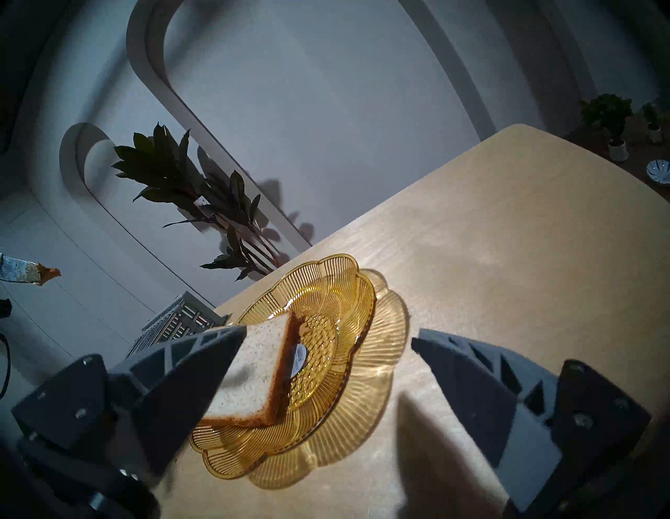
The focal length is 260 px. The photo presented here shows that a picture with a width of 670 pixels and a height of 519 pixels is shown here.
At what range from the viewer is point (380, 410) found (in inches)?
6.10

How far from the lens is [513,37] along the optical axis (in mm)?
1047

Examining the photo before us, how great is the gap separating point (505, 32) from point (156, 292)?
125.04 inches

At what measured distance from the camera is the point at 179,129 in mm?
1368

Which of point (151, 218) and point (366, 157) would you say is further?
point (151, 218)

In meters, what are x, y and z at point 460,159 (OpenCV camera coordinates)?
(0.167, -0.131, 0.315)

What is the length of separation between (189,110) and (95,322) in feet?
6.33

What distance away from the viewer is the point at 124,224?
2029 mm

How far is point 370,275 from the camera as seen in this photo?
0.27 meters

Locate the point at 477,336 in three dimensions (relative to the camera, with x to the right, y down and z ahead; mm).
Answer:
(89, 47, 147)

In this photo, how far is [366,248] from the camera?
31.2 centimetres

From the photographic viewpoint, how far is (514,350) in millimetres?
127

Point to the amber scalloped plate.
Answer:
(362, 286)

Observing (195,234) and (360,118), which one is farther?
(195,234)

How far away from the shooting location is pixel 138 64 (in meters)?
1.21

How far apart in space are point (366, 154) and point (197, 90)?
112.8 cm

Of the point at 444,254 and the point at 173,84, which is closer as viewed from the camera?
the point at 444,254

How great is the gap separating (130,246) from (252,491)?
254.8 centimetres
